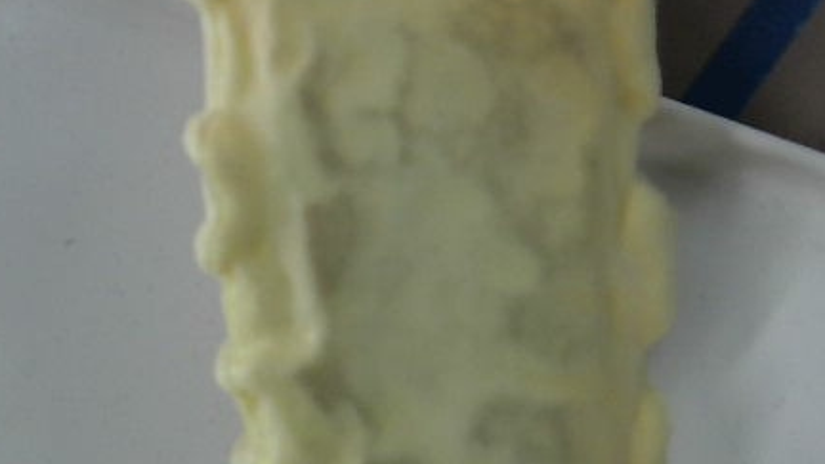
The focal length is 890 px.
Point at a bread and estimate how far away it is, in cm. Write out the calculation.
Location: (432, 241)
Endpoints: (198, 260), (667, 233)
Size in pixels = sqrt((667 - 198)**2 + (260 - 233)**2) = 470 px
Actual size ~ 6.8 cm
Depth = focal length * actual size / size in pixels = 890 * 6.8 / 470 = 12.9 cm
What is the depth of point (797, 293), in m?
0.159
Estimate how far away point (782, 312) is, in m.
0.160
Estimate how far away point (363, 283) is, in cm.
12.0
